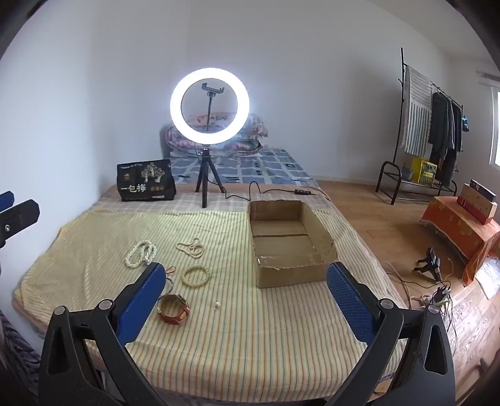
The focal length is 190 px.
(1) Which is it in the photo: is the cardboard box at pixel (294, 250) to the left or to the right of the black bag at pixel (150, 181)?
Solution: right
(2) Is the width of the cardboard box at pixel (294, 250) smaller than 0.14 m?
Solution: No
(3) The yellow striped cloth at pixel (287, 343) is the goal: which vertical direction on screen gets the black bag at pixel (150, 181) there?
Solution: down
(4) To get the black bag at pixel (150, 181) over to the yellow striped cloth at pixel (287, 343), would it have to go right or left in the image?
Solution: right
